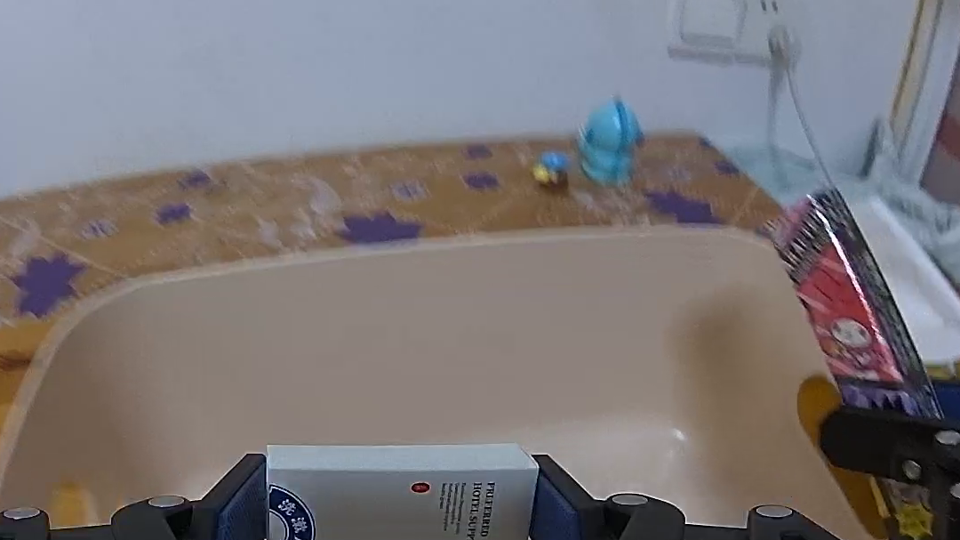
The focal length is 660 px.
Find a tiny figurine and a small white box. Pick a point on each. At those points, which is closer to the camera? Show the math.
Tiny figurine: pixel (611, 135), depth ≈ 51.1 cm
Small white box: pixel (354, 516), depth ≈ 11.9 cm
Compare the depths: 11.9 < 51.1
Answer: small white box
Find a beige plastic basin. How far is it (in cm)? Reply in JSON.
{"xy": [650, 359], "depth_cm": 29.6}
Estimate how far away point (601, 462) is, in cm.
30.9
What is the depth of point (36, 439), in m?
0.185
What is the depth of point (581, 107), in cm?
60.0
